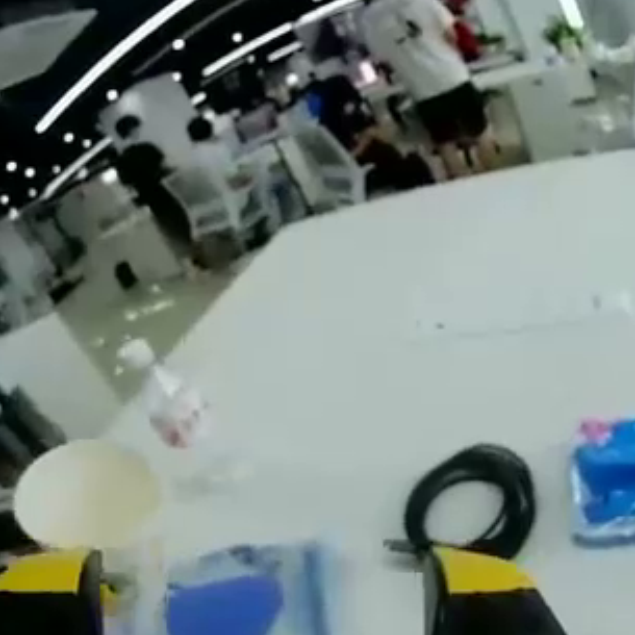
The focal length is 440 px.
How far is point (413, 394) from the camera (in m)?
0.434
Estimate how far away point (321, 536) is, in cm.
34.9
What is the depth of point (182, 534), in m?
0.427
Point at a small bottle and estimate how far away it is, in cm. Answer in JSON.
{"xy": [178, 409], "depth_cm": 41.7}
